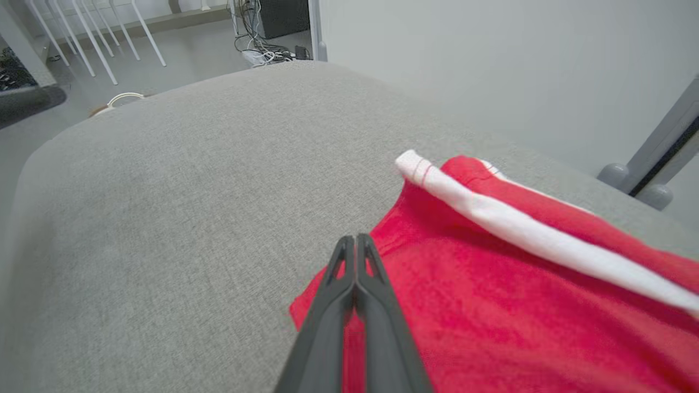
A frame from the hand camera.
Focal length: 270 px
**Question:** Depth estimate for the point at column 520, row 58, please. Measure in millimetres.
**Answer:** Around 527 millimetres.

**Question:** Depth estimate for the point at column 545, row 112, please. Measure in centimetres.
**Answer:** Around 53.1 centimetres.

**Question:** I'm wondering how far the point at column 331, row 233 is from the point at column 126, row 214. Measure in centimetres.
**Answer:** Around 18.2 centimetres.

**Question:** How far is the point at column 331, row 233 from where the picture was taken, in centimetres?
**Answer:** Around 18.8 centimetres.

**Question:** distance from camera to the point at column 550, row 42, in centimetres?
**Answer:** Around 47.7 centimetres.

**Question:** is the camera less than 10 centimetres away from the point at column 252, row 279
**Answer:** No.

